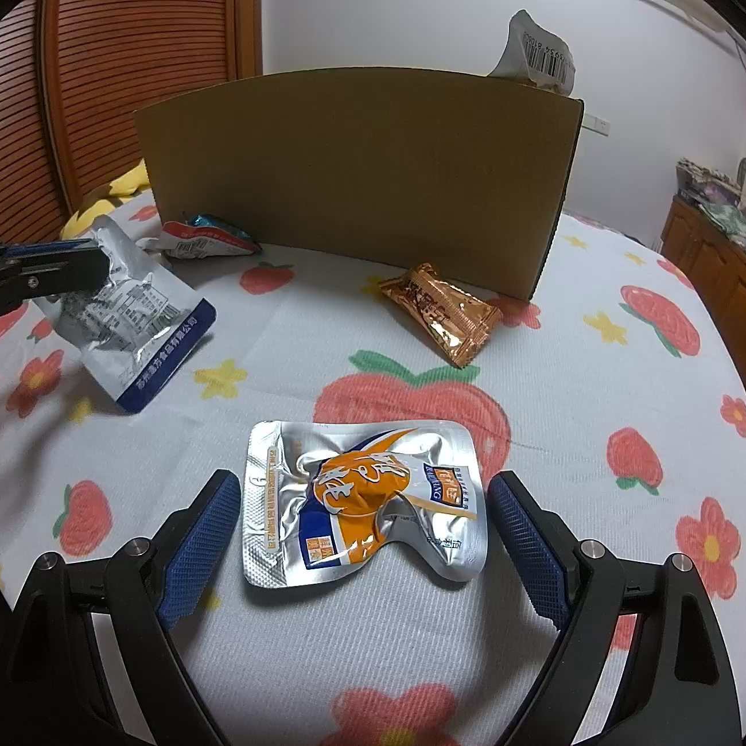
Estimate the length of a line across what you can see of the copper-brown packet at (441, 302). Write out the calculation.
Real span ≈ 5.2 cm
Edges: (409, 269), (483, 345)
Span in the image = √((483 - 409)² + (345 - 269)²) = 106 px
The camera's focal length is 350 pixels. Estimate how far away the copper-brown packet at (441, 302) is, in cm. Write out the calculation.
Depth = focal length · real span / span in the image = 350 · 5.2 / 106 = 17.2 cm
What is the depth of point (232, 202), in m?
0.21
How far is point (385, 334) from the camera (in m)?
0.17
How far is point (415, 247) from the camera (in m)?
0.20
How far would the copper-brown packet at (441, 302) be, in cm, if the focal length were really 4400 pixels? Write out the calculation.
Depth = focal length · real span / span in the image = 4400 · 5.2 / 106 = 215.8 cm
